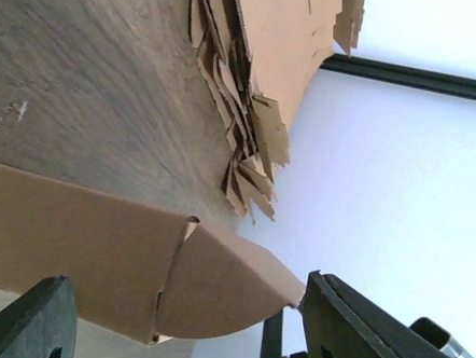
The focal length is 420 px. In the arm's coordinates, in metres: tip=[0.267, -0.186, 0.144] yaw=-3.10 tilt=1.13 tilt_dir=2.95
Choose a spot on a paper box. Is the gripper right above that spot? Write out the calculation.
Paper box: at (153, 273)
Spot straight below the gripper: (154, 283)
Error right in the image ≈ 0.001 m
Error up in the image ≈ 0.002 m
Image right, in the arm's axes = (cos(yaw), sin(yaw)) = (cos(-3.10), sin(-3.10)) = (-0.999, -0.042)
Image up, in the arm's axes = (-sin(yaw), cos(yaw)) = (0.042, -0.999)
Move = error right × image right + error up × image up = 0.001 × (-0.999, -0.042) + 0.002 × (0.042, -0.999) = (-0.001, -0.002) m
New position = tip + move = (0.267, -0.186) + (-0.001, -0.002) = (0.266, -0.188) m
Distance to move = √((-0.001)² + (-0.002)²) = 0.002 m
Lined up (within 0.02 m)? 0.002 < 0.02, so yes
